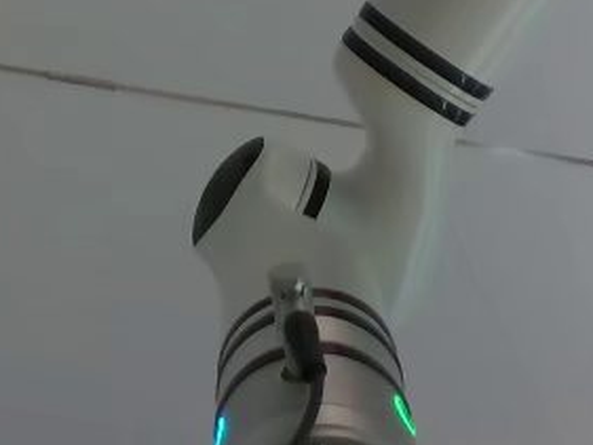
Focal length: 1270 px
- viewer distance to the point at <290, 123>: 32.7 inches
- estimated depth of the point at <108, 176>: 32.3 inches
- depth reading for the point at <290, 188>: 19.9 inches
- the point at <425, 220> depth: 19.9 inches
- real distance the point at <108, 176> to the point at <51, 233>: 2.1 inches
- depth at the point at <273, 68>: 32.1 inches
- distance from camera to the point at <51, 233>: 32.6 inches
